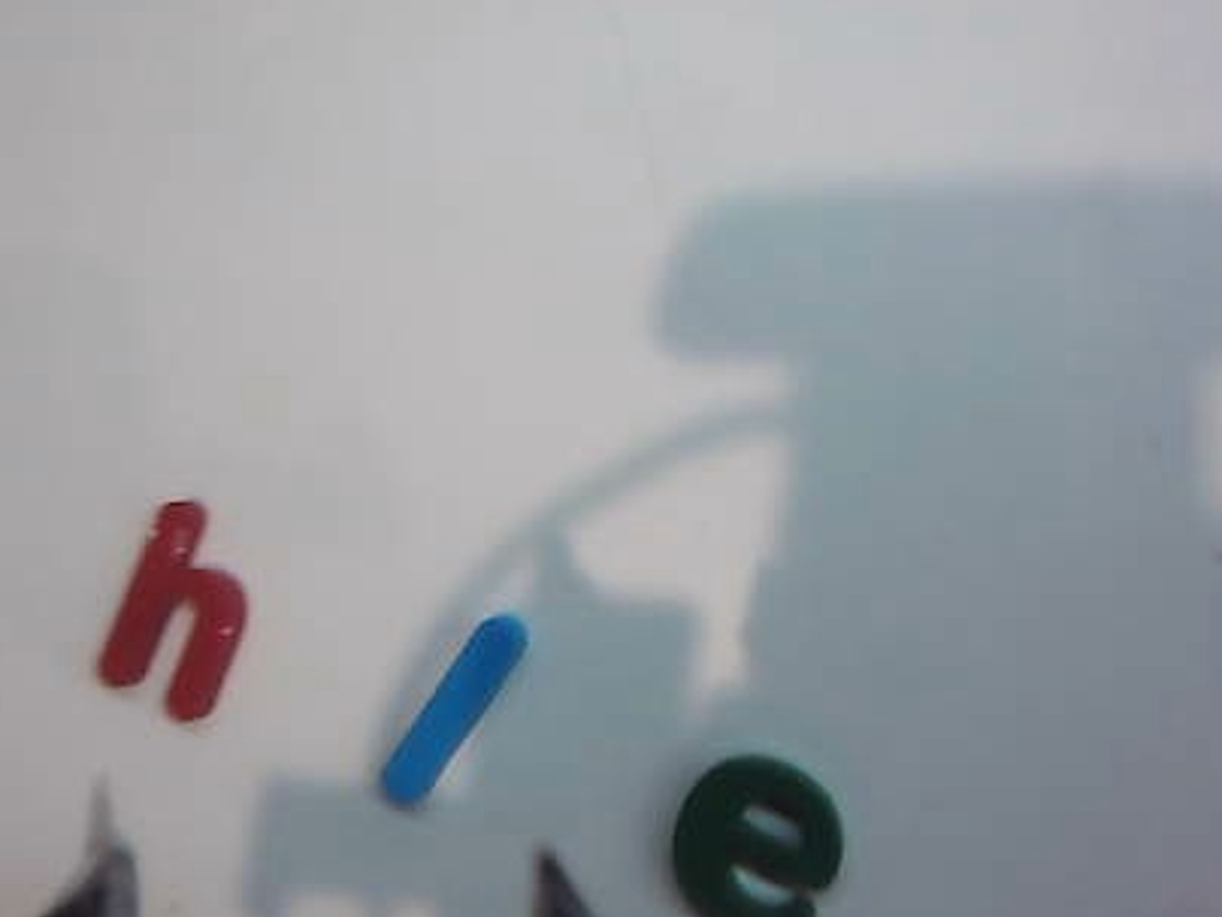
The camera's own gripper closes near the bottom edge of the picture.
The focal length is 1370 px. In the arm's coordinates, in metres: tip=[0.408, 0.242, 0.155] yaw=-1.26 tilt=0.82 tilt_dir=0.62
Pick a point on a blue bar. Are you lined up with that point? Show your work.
Blue bar: at (500, 640)
Spot straight below the gripper: (637, 772)
Gap right in the picture ~ -0.020 m
Gap up in the picture ~ 0.018 m
Picture right, in the arm's axes = (cos(yaw), sin(yaw)) = (cos(-1.26), sin(-1.26)) = (0.306, -0.952)
Picture up, in the arm's axes = (-sin(yaw), cos(yaw)) = (0.952, 0.306)
Move = gap right * picture right + gap up * picture up = -0.020 * (0.306, -0.952) + 0.018 * (0.952, 0.306) = (0.011, 0.025) m
Target = tip + move = (0.408, 0.242) + (0.011, 0.025) = (0.419, 0.267) m
Length of the move = sqrt(0.011**2 + 0.025**2) = 0.027 m
Lined up (within 0.02 m)? 0.027 >= 0.02, so no
